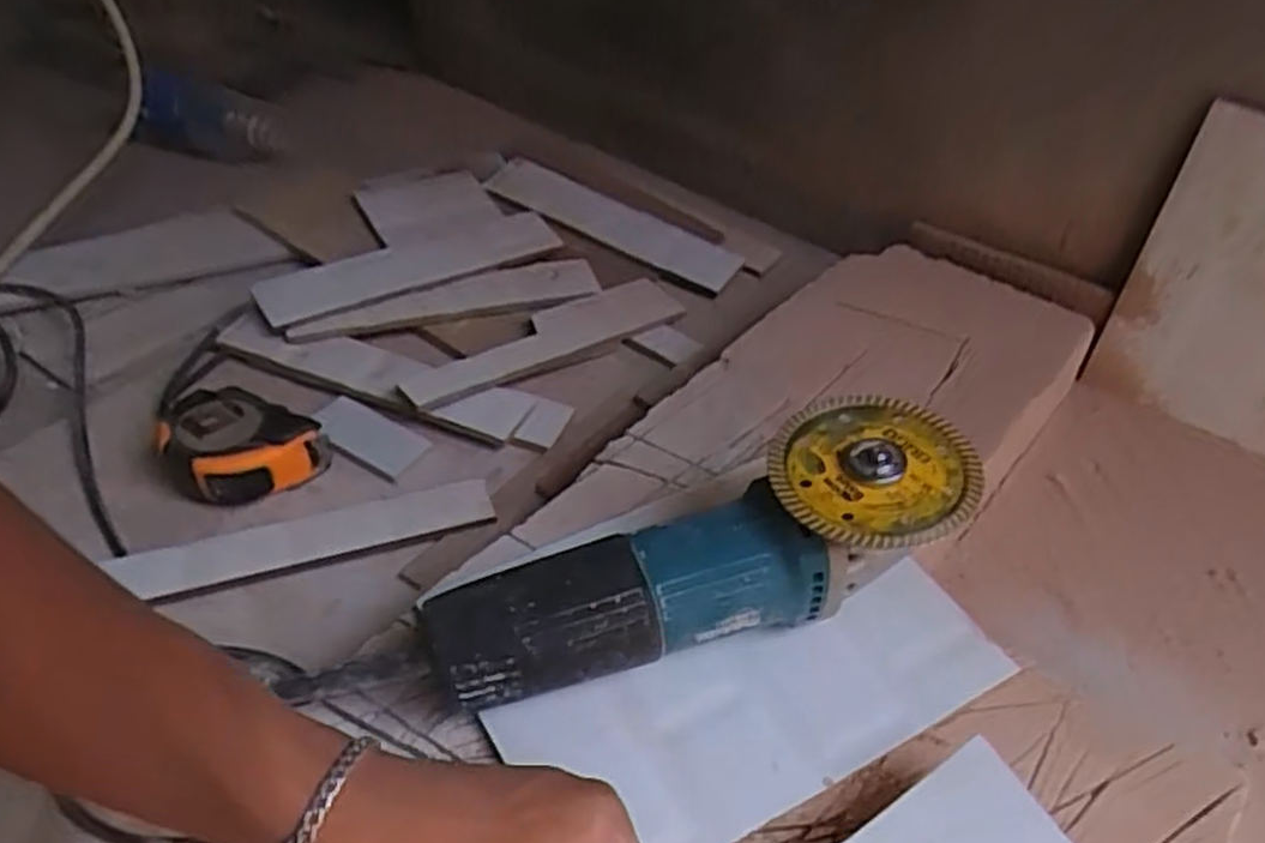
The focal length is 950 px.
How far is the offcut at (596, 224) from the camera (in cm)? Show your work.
Opposite edges: (498, 170), (732, 279)
True span ≈ 22.8 cm
Span in pixels = √((732 − 498)² + (279 − 170)²) = 258 px
Distance from the camera = focal length × true span ÷ span in pixels = 950 × 22.8 ÷ 258 = 84.0 cm
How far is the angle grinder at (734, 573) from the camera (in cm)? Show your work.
Opposite edges: (451, 699), (969, 440)
True span ≈ 27.9 cm
Span in pixels = √((969 − 451)² + (699 − 440)²) = 579 px
Distance from the camera = focal length × true span ÷ span in pixels = 950 × 27.9 ÷ 579 = 45.8 cm
